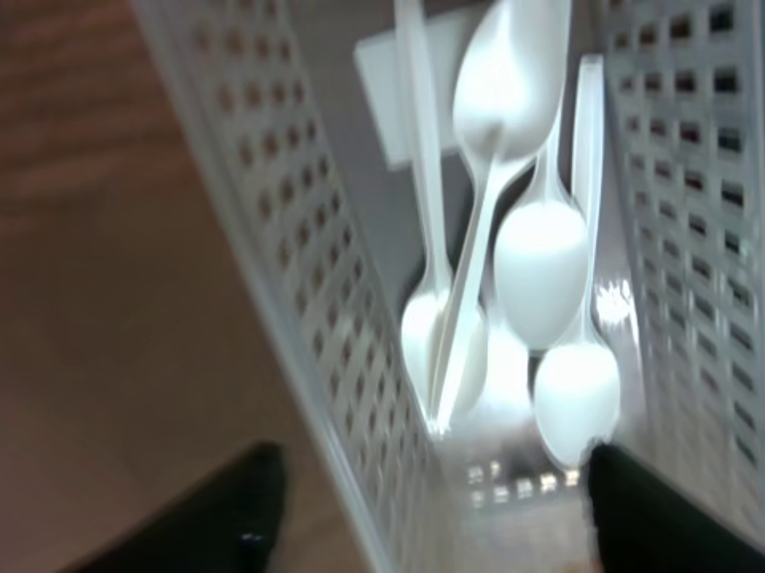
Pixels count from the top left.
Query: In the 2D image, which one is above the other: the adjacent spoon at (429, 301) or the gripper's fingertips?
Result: The adjacent spoon at (429, 301).
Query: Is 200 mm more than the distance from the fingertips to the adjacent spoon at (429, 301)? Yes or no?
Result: Yes.
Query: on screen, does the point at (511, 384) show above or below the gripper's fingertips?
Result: Above.
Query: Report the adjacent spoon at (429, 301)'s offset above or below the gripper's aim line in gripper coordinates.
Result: 27 mm down.
